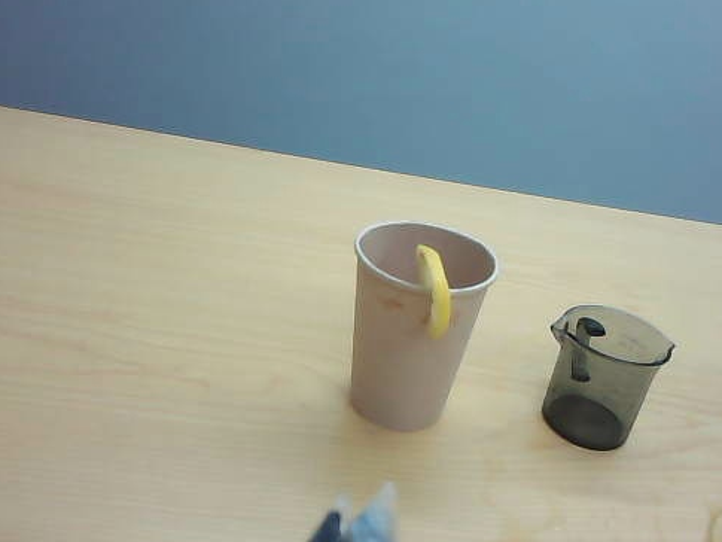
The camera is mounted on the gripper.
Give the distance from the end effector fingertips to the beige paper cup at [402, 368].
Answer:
About 24.1 cm from the beige paper cup at [402, 368].
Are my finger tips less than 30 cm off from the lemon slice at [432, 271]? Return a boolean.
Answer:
True
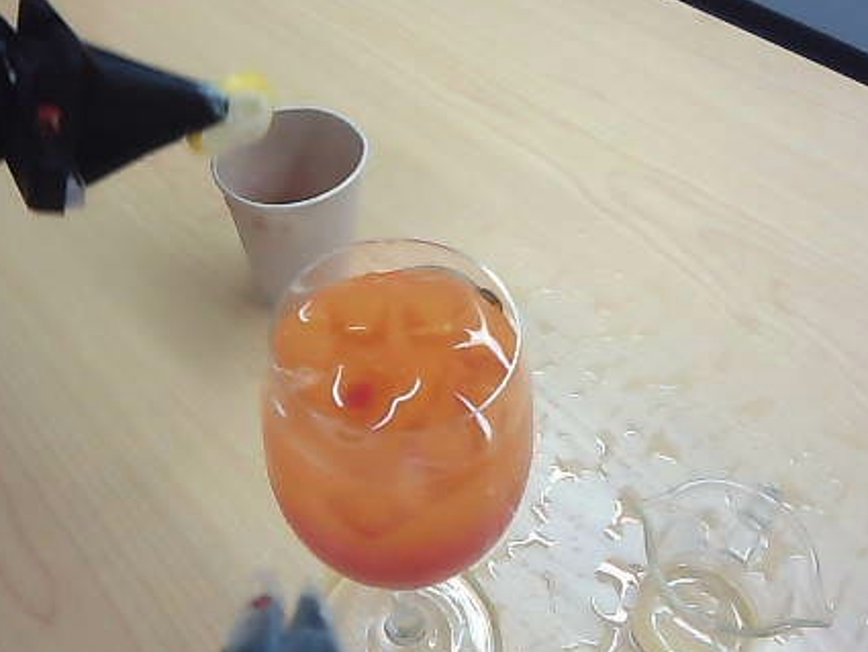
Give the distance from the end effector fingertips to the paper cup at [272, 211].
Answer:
About 33.7 cm from the paper cup at [272, 211].
